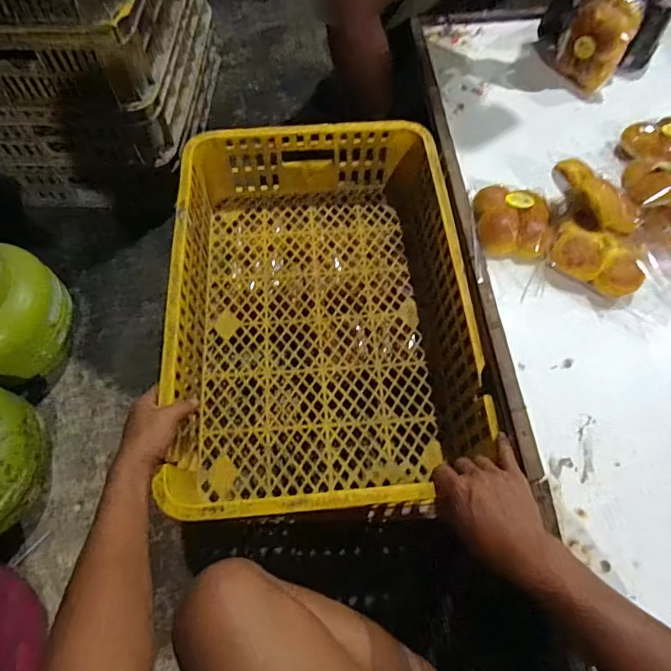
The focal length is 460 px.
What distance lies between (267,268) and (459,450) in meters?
0.442

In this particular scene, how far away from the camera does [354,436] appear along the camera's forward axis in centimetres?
68.1

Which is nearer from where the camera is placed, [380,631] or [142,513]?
[142,513]

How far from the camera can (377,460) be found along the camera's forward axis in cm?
66.3

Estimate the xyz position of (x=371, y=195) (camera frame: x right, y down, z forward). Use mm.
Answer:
(69, -274, 901)

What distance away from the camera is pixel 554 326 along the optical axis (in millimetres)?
612

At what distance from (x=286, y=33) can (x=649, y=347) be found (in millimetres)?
1343

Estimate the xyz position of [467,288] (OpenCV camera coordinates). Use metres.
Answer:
(0.182, -0.065, 0.645)

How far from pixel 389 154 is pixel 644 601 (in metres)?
0.730

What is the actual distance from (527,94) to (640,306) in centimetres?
45.3

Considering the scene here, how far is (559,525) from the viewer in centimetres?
49.7

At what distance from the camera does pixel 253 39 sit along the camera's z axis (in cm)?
139.8

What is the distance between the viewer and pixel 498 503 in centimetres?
46.3

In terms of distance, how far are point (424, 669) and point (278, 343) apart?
0.471 meters

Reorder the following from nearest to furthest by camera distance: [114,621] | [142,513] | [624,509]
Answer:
1. [114,621]
2. [142,513]
3. [624,509]

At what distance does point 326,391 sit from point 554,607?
400mm

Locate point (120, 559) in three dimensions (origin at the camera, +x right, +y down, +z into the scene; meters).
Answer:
(-0.188, 0.196, 0.390)

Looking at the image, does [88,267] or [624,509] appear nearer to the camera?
[624,509]

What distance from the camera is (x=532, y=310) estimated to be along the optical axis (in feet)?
2.040

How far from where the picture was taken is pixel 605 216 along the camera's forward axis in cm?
62.5

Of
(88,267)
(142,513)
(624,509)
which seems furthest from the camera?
(88,267)

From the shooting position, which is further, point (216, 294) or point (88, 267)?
point (88, 267)

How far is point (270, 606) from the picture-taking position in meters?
0.435
